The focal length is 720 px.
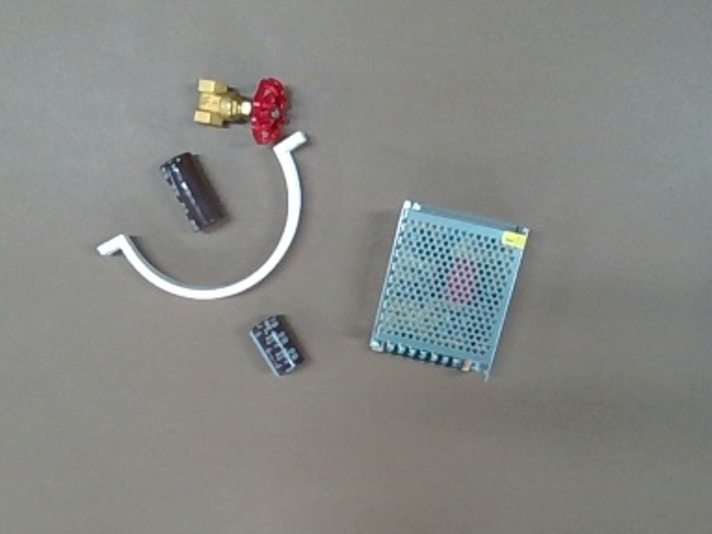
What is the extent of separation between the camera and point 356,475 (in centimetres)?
64.5

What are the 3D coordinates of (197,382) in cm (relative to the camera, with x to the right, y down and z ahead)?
(-14.3, 10.4, 63.7)

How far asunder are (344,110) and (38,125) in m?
0.263

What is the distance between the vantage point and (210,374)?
2.085 feet

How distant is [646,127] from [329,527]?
0.440 m

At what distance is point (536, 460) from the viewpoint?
0.643m

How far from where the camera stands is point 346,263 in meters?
0.625

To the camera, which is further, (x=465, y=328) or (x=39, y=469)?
(x=39, y=469)

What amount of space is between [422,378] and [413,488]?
10.4 cm

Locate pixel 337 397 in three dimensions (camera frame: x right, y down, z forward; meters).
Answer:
(-0.017, 0.117, 0.638)

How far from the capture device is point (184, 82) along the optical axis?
1.997 ft

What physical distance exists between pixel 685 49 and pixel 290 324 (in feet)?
1.278

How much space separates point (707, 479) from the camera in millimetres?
645

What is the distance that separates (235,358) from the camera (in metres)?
0.634

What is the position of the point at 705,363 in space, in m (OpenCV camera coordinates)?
(0.301, 0.084, 0.633)

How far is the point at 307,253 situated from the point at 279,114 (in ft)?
0.388

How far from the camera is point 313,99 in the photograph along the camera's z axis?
0.610 m

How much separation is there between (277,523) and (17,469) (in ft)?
0.826

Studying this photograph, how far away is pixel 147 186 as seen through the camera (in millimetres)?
618

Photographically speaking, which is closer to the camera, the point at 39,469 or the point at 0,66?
the point at 0,66
